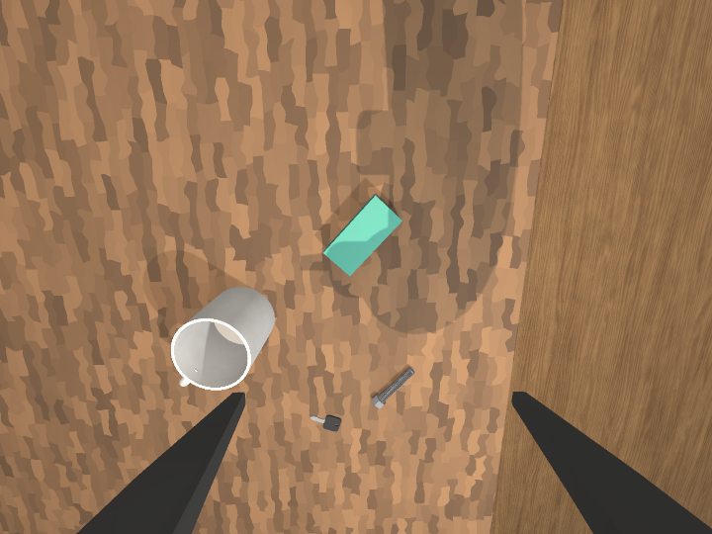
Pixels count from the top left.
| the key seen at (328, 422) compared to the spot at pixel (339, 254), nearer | the spot at pixel (339, 254) |
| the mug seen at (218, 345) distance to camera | 42 cm |
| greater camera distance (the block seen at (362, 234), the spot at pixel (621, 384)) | the spot at pixel (621, 384) |
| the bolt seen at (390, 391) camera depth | 45 cm |
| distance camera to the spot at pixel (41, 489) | 52 cm |
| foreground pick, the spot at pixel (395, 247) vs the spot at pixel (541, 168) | the spot at pixel (395, 247) |
